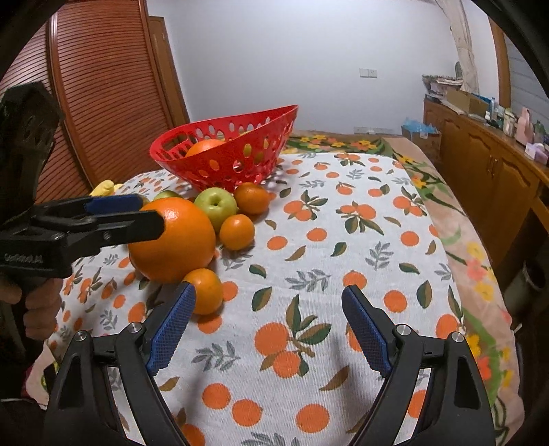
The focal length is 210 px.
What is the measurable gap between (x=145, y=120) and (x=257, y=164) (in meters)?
1.165

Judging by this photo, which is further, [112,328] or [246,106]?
[246,106]

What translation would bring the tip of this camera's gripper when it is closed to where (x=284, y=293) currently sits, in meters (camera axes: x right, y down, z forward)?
(0.011, 0.018, 0.039)

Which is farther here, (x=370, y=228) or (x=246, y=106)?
(x=246, y=106)

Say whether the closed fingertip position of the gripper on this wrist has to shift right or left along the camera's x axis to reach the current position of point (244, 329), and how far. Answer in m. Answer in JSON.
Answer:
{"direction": "left", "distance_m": 0.020}

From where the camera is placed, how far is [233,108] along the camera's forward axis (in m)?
2.010

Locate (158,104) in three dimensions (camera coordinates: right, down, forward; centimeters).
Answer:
(-71.4, -79.5, 105.1)

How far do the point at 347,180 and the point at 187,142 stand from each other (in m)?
0.302

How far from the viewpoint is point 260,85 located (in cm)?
177.7

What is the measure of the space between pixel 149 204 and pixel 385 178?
302 mm

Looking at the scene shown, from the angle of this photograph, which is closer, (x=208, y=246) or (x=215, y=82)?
(x=208, y=246)

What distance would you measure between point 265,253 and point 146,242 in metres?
0.113

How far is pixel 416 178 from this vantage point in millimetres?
726

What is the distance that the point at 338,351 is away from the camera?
0.403 feet

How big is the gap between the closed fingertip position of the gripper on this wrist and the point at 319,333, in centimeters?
5.4

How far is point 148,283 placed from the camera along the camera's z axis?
20.2 cm

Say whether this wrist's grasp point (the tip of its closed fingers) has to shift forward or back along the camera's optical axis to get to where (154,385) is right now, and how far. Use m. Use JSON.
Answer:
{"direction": "back", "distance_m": 0.084}

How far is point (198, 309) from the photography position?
149mm

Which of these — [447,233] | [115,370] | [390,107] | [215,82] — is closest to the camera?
[115,370]

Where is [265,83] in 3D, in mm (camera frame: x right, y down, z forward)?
(-36, -1441, 1751)

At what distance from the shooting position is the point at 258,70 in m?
1.666

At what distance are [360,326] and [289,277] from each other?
0.325 feet

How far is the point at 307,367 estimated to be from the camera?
0.389ft

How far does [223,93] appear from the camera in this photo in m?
1.905

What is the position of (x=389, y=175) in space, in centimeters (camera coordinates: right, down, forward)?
(18.4, -8.0, 27.8)

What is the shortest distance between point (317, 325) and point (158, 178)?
47.5 cm

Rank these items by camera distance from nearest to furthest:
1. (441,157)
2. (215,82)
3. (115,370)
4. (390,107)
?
(115,370), (441,157), (390,107), (215,82)
